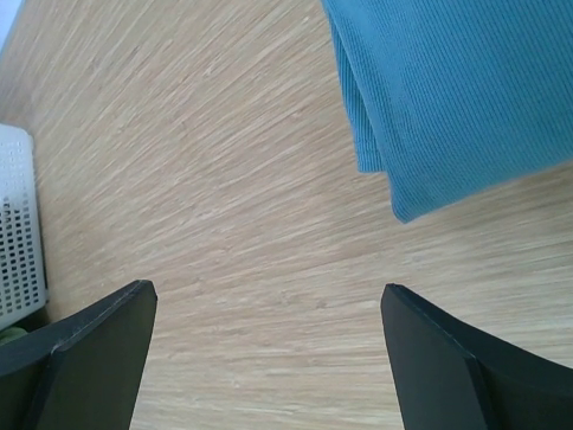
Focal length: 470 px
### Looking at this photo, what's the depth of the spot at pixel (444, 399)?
Estimated at 94 mm.

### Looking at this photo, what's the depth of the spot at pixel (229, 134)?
Estimated at 352 mm.

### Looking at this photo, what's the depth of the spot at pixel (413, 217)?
Estimated at 221 mm.

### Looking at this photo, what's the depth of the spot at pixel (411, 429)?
Estimated at 117 mm.

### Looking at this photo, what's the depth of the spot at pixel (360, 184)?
Estimated at 276 mm.

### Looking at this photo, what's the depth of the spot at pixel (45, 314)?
Estimated at 742 mm.

